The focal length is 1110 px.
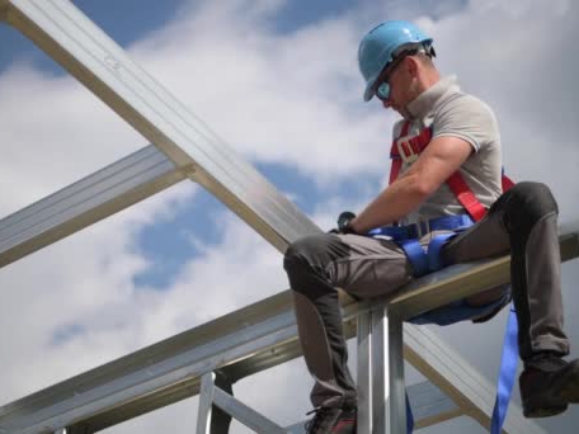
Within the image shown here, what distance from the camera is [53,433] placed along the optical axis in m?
4.75

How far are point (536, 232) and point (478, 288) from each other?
493 mm

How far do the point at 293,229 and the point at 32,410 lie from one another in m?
1.63

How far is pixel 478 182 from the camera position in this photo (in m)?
3.70

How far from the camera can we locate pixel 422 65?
3.95m

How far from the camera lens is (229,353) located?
4.29 metres

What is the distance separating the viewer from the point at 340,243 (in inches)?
142

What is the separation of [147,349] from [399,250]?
1.40 m

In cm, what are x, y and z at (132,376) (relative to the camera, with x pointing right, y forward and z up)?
(-65, 463, -67)

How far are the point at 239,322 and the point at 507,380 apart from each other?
1377 mm

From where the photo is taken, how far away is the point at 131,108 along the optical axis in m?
3.81

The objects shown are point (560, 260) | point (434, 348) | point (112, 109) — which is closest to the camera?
point (560, 260)

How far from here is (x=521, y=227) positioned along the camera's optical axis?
3269 mm

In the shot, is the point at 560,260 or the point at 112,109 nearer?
the point at 560,260

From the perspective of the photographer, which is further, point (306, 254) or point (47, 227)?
point (47, 227)

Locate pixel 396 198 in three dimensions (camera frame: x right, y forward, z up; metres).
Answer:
(0.34, 3.54, 0.06)

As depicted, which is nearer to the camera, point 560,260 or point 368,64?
point 560,260

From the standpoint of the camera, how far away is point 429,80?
155 inches

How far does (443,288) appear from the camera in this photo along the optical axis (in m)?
3.67

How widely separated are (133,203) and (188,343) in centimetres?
65

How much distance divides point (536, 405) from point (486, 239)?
65 centimetres

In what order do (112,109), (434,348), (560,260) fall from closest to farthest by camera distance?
(560,260) → (112,109) → (434,348)

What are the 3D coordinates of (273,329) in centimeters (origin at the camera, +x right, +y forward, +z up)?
(-6, 421, -43)
